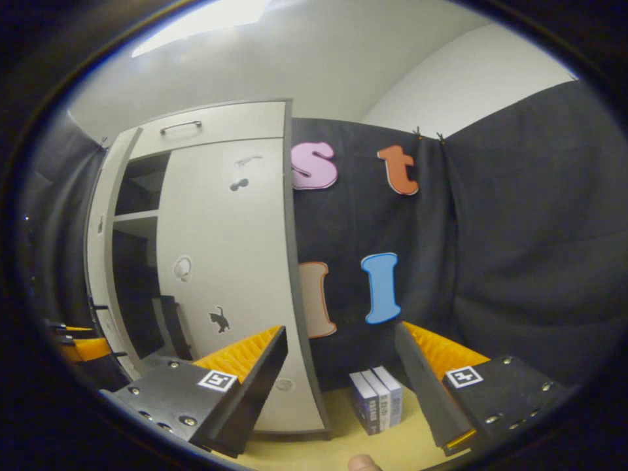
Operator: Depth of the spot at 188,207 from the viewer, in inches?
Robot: approximately 13.4 in
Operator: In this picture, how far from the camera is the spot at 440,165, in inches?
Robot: approximately 33.3 in
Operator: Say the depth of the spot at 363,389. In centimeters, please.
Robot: approximately 38.0 cm
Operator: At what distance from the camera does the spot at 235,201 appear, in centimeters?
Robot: approximately 35.7 cm
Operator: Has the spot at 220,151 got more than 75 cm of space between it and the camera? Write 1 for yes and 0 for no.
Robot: 0
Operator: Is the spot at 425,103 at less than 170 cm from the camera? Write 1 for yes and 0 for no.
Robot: 1
